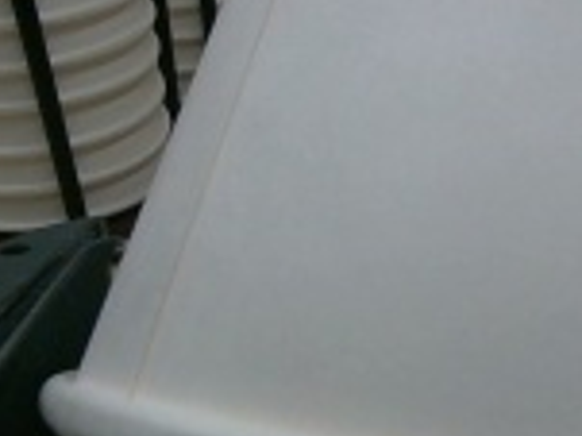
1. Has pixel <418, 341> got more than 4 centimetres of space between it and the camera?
Yes.
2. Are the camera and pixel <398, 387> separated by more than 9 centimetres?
No.
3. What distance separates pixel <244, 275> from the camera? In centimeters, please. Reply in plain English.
In camera coordinates, pixel <244, 275> has a depth of 6.8 centimetres.
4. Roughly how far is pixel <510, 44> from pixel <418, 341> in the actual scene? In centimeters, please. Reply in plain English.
Pixel <510, 44> and pixel <418, 341> are 2.4 centimetres apart.
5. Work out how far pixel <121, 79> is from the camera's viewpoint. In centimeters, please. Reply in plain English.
From where the picture was taken, pixel <121, 79> is about 28.8 centimetres away.
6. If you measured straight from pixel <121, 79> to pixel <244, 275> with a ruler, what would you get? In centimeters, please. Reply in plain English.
The segment joining pixel <121, 79> and pixel <244, 275> has a length of 23.1 centimetres.
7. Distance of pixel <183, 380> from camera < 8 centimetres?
Yes.
